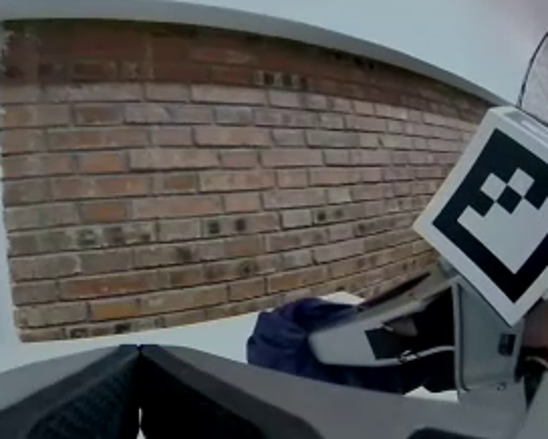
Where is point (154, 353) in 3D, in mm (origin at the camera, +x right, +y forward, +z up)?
(-37, 94, -46)

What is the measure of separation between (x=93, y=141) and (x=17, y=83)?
23.5cm

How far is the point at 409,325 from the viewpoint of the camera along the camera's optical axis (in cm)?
18.0

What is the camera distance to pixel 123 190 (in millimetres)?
640

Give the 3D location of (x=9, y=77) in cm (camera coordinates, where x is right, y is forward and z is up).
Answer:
(-56.1, 45.6, 33.0)

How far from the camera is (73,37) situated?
54.1 cm

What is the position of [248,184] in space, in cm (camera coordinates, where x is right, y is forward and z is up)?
(-6.5, 84.4, 9.5)

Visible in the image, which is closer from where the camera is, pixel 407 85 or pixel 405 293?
pixel 405 293

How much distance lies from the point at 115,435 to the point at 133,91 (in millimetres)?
736

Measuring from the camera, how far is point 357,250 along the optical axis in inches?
44.06

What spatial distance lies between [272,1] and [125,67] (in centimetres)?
41.7

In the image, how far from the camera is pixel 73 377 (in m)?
0.067

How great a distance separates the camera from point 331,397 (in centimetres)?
8.1

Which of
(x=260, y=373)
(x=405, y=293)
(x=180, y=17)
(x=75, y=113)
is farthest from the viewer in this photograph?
(x=180, y=17)

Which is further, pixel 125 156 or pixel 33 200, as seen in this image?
pixel 125 156

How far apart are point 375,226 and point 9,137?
1.177 meters

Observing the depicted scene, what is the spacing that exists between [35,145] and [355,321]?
2.214 ft

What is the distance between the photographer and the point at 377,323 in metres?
0.191

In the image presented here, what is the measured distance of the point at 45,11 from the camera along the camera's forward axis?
16.81 inches

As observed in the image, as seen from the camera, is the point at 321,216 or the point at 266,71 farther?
the point at 321,216

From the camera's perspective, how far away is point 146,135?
666 mm

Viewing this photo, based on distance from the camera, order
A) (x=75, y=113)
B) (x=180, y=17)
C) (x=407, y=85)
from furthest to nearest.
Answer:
(x=407, y=85) > (x=180, y=17) > (x=75, y=113)

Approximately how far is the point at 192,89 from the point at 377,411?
2.611 ft
